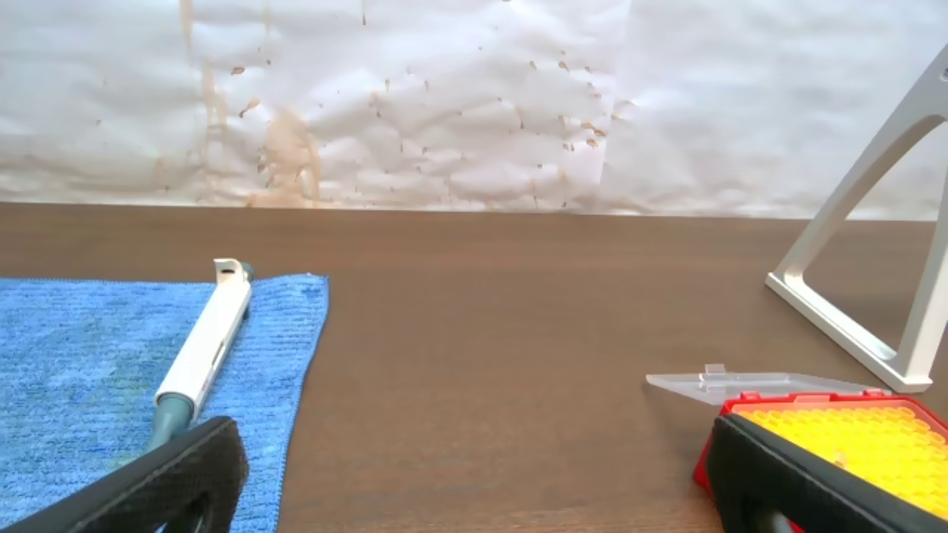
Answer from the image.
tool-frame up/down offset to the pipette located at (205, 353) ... down 5in
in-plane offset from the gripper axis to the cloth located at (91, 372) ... left 11in; down 5in
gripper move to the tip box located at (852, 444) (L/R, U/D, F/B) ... right 8in; down 5in; forward 5in
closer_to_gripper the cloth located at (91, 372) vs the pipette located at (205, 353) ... the pipette
